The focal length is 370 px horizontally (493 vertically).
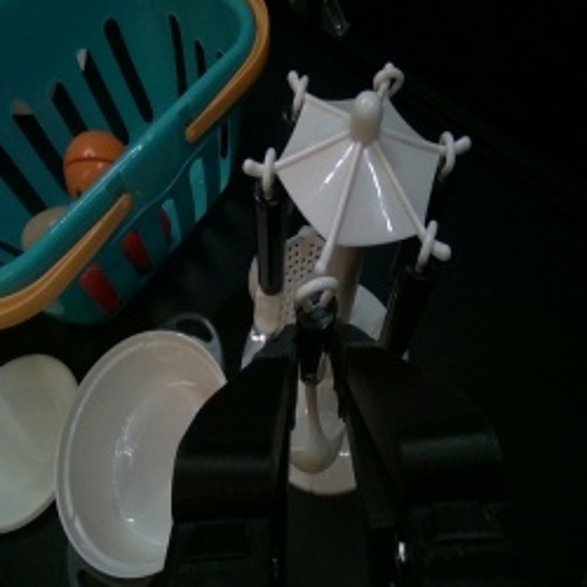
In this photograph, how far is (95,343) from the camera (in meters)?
0.326

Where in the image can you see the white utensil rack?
(348, 207)

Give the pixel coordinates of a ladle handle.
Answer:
(315, 419)

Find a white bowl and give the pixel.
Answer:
(139,442)

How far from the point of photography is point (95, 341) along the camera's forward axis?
32.6 centimetres

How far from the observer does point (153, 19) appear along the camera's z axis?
35.9 centimetres

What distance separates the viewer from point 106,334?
0.329 meters

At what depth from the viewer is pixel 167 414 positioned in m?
0.290

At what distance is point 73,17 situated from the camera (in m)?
0.316

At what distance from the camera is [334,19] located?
0.453m
